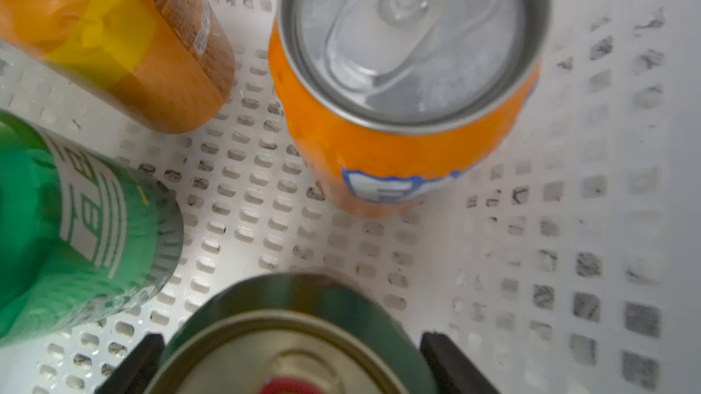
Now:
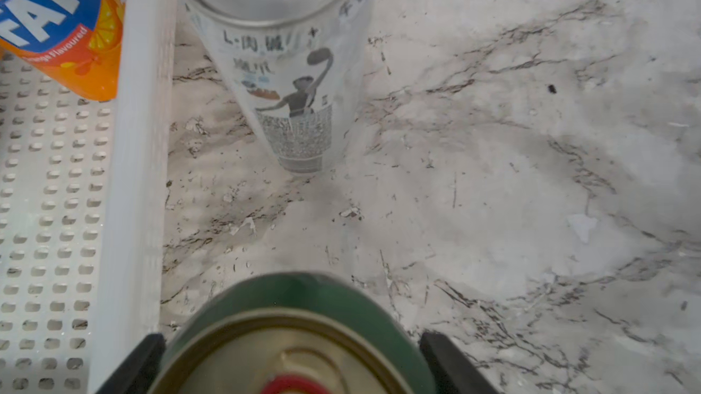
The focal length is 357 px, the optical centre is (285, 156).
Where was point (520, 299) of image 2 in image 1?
out of view
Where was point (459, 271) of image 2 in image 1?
out of view
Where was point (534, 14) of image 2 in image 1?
out of view
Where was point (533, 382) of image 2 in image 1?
out of view
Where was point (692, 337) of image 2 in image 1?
out of view
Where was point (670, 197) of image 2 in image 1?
out of view
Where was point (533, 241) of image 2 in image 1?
out of view
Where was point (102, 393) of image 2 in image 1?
on the gripper
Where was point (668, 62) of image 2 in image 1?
out of view
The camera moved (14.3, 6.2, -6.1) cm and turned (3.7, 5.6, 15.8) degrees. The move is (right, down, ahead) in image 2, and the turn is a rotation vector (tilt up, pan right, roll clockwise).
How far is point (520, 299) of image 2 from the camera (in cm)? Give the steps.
Same point in image 1: out of view, so can't triangulate
Estimated depth ≈ 19.1 cm
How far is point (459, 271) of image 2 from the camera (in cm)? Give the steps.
Same point in image 1: out of view, so can't triangulate
Estimated depth ≈ 19.8 cm
